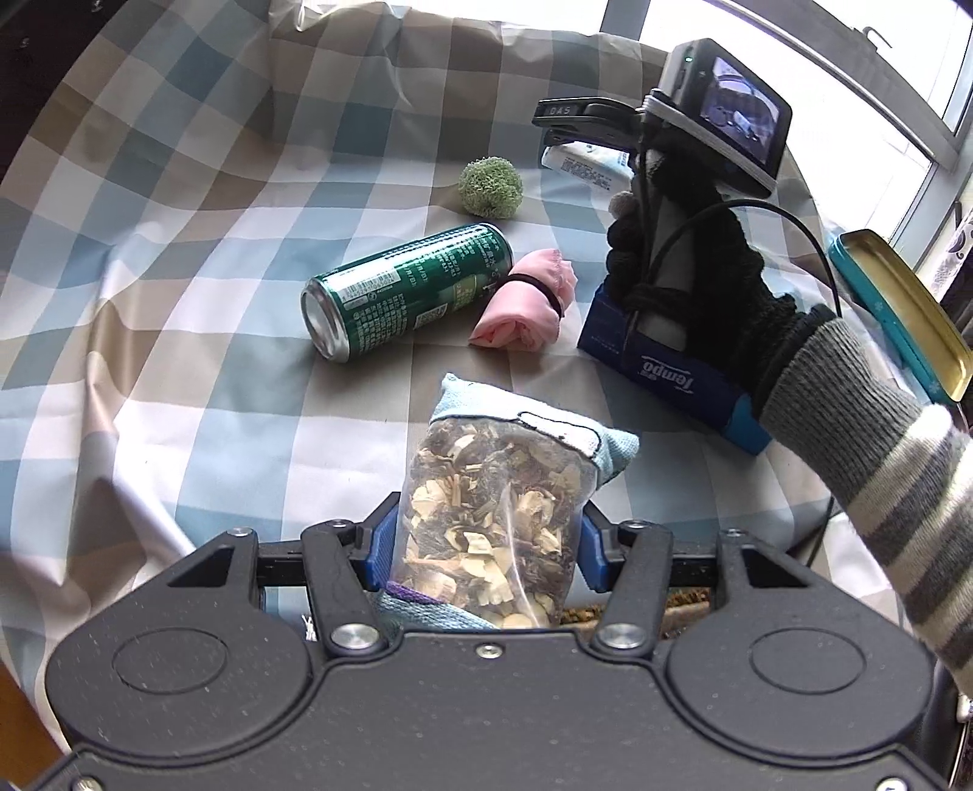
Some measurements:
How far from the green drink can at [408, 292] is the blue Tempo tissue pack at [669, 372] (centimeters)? About 18 centimeters.
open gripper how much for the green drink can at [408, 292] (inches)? About 2 inches.
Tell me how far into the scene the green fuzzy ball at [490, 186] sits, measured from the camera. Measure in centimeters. About 38 centimeters.
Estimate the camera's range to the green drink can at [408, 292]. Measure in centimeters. About 26 centimeters.
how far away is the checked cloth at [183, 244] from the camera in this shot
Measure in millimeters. About 332 millimeters.
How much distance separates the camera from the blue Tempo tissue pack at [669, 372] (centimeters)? About 29 centimeters.
